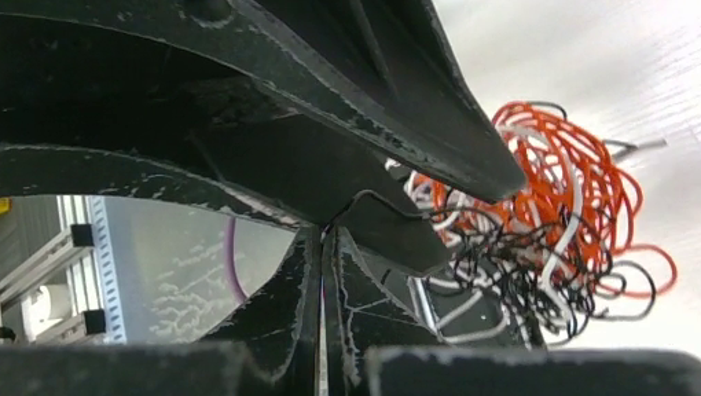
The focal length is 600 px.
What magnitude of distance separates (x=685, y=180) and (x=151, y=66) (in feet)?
0.951

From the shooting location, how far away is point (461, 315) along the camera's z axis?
405mm

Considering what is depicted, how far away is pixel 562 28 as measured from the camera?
365mm

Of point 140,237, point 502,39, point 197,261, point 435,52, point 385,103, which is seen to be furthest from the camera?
point 140,237

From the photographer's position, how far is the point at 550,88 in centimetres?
37.0

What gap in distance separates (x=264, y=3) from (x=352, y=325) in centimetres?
7.8

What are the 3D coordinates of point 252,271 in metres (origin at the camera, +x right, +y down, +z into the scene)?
(-0.089, 0.066, 0.539)

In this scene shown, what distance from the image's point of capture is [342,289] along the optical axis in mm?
100

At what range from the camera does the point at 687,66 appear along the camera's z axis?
322 mm

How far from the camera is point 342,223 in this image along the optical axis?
5.96 inches

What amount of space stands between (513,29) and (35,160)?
32.5cm

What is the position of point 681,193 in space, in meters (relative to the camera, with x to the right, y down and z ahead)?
(0.177, -0.003, 0.324)

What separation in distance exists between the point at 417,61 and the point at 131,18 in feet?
0.224

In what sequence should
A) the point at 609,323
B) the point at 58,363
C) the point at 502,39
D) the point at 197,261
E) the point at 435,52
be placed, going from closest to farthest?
the point at 58,363 → the point at 435,52 → the point at 609,323 → the point at 502,39 → the point at 197,261

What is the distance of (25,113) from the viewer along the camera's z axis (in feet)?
0.440

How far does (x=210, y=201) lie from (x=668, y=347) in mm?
281

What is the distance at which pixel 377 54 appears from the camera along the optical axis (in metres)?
0.134

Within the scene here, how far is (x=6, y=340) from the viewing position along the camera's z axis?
827 millimetres

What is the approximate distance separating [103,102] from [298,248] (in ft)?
0.213

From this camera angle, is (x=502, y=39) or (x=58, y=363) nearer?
(x=58, y=363)

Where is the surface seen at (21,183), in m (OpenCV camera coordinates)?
(-0.078, -0.003, 0.138)

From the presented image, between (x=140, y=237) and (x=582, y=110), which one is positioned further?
(x=140, y=237)

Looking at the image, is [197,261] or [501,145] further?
[197,261]
